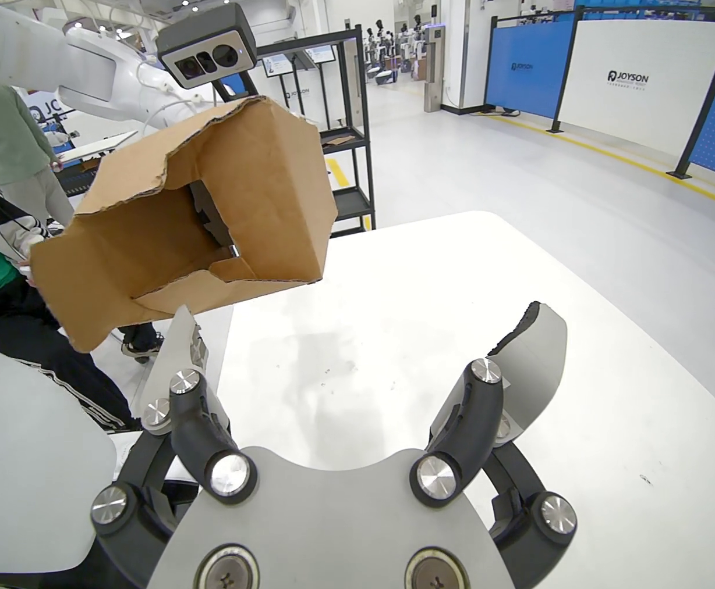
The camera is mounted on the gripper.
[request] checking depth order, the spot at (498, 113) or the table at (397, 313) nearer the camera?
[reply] The table at (397, 313).
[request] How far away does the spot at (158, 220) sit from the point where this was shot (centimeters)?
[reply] Roughly 13.4cm.
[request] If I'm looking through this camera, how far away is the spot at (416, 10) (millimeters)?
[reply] Roughly 4282mm.
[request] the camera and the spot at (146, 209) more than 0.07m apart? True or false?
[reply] True.
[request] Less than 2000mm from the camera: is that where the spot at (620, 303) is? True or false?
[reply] True.
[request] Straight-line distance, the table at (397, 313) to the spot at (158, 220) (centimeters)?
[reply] Roughly 37.0cm.
